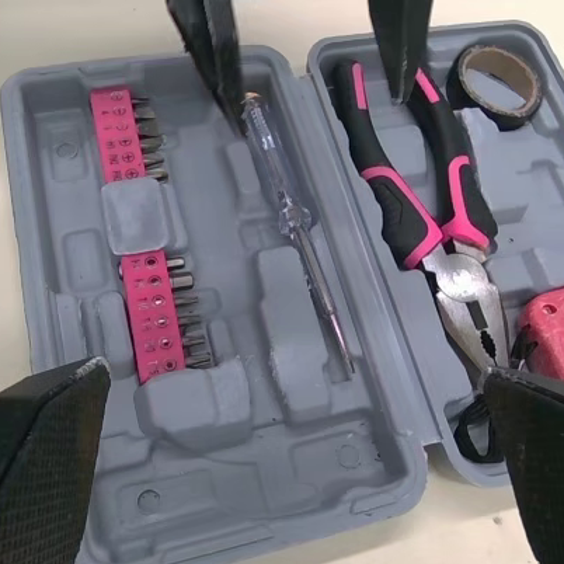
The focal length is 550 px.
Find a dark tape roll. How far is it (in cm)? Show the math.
Pixel: (501, 63)
Edge pixels: (454, 67), (539, 105)
Span in the image = √((539 − 454)² + (105 − 67)²) = 93 px
Actual span ≈ 4.2 cm
Depth = focal length × actual span ÷ span in the image = 550 × 4.2 ÷ 93 = 24.8 cm
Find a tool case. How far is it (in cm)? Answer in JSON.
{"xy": [261, 452], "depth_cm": 18.5}
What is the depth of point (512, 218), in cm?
22.7
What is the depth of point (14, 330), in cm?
20.1
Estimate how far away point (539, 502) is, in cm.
8.3
